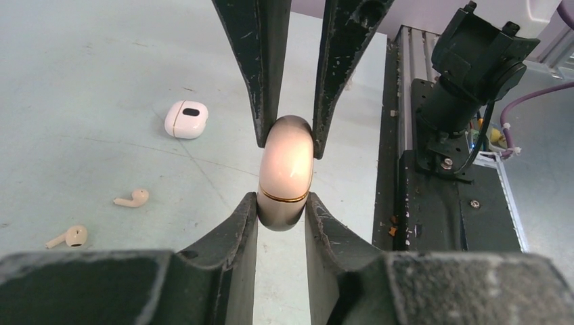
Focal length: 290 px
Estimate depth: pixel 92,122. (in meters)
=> ~0.340 meters
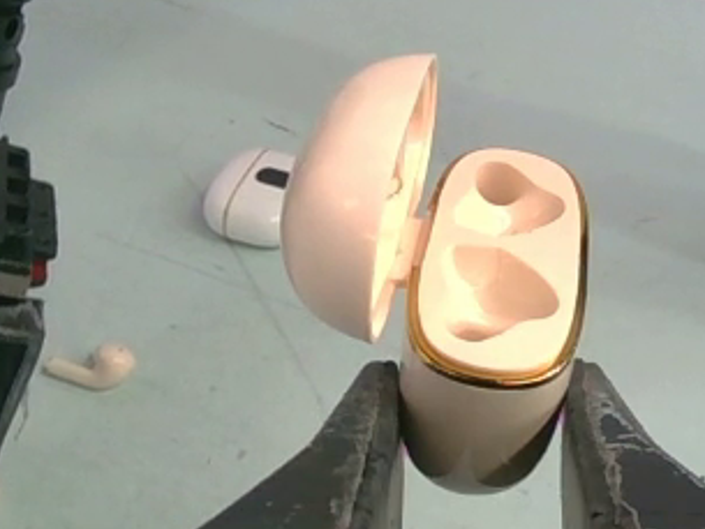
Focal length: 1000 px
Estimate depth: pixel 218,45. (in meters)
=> ~0.578 meters
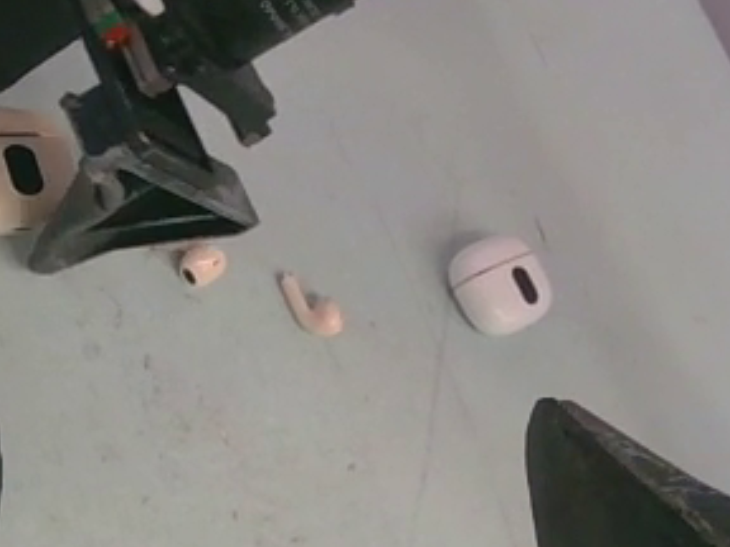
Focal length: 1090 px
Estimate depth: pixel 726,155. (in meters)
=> ~0.769 meters
